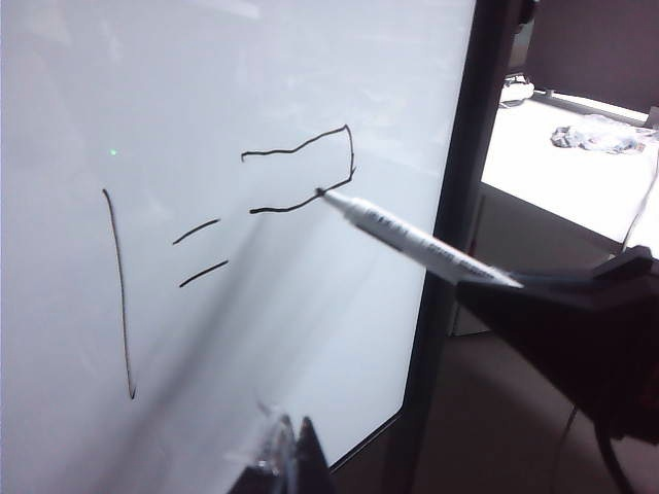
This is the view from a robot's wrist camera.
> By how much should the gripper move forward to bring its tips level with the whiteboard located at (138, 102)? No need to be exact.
0.14 m
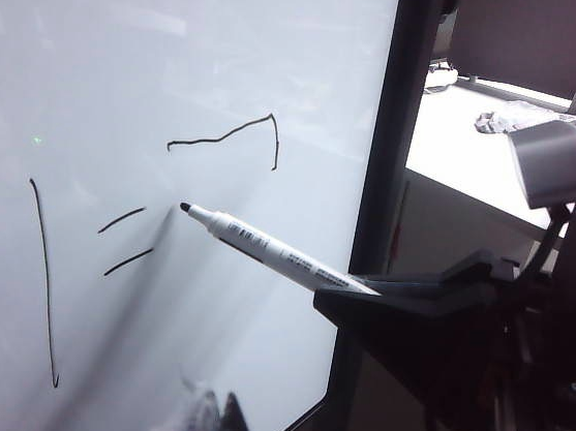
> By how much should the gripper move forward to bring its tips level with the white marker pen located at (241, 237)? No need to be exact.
0.15 m
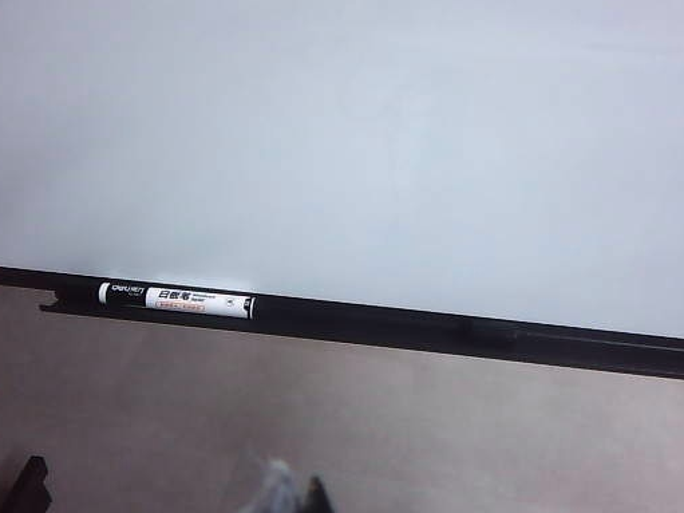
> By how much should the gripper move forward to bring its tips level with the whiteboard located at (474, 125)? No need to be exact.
0.29 m
